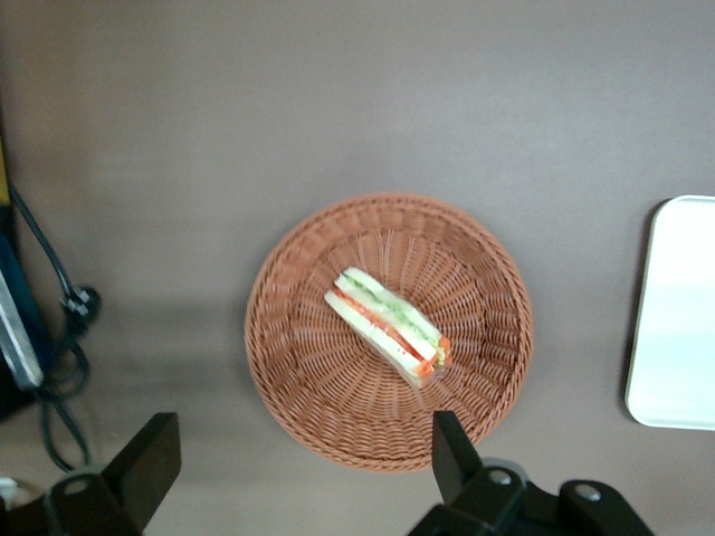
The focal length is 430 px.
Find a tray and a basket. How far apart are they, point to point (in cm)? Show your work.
Tray: at (676, 313), depth ≈ 48.7 cm
Basket: at (292, 369), depth ≈ 48.4 cm
Offset across the image ≈ 43.8 cm
Depth offset = 48.7 − 48.4 = 0.3 cm
Distance = √(offset across the image² + depth offset²) = √(43.8² + 0.3²) = 43.8 cm
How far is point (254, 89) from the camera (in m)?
0.464
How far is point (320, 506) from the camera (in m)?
0.525
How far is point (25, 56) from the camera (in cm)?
46.2
